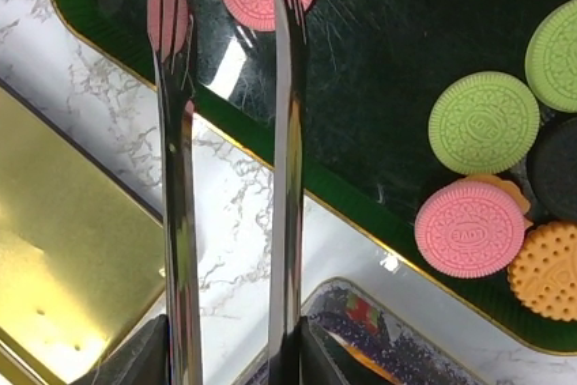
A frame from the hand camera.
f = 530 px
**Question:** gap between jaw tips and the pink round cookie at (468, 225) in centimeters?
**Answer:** My estimate: 13.5 centimetres.

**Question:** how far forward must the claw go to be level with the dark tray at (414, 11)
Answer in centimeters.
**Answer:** Still 14.8 centimetres.

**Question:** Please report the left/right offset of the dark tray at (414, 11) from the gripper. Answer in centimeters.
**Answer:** Best guess: 7.9 centimetres right.

